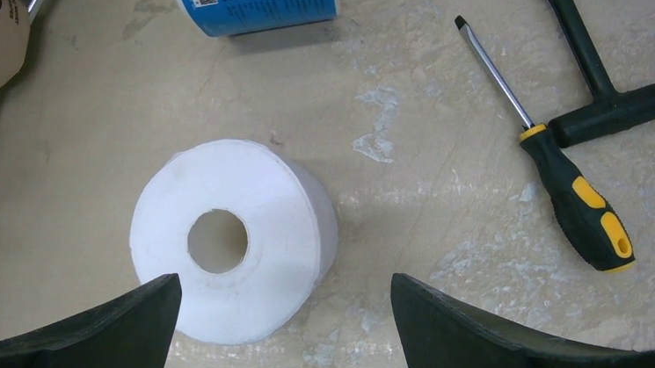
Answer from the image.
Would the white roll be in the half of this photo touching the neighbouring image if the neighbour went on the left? Yes
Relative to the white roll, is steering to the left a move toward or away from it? Toward
